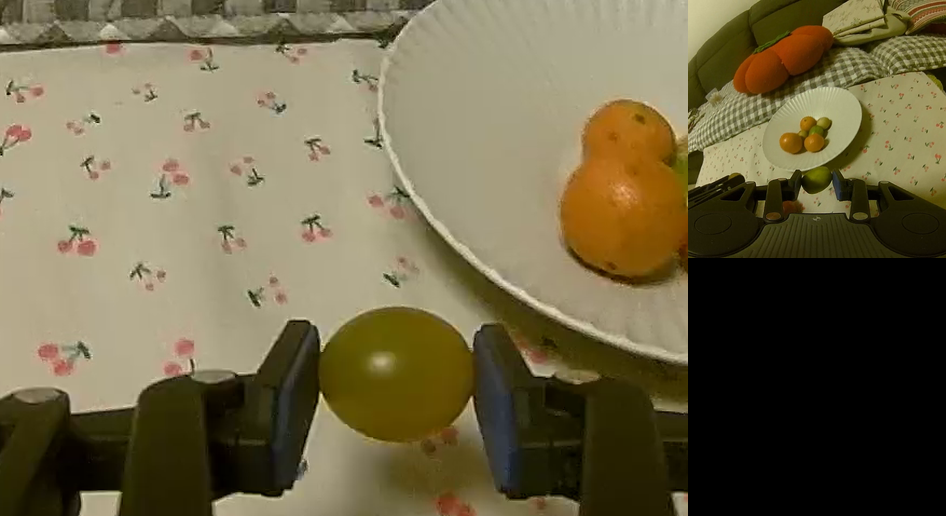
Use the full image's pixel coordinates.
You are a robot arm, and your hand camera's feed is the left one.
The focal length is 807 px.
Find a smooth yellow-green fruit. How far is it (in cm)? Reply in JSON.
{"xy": [398, 375], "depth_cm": 14.4}
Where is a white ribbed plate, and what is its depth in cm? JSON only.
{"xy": [473, 75], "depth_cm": 31.9}
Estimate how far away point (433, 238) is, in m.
0.28
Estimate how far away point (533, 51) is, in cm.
34.1
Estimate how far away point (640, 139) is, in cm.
29.4
